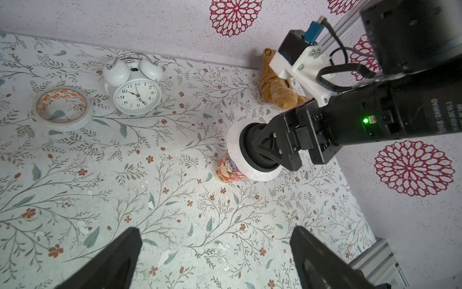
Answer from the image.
Prompt: Along the line the hand is pointing, how far ahead of the fingertips does the white alarm clock lie (centimeters)? Answer in JSON.
Response: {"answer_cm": 27}

Prompt: Horizontal alignment with the white alarm clock requires moving which way, left or right? Answer in JSON.
Response: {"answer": "left"}

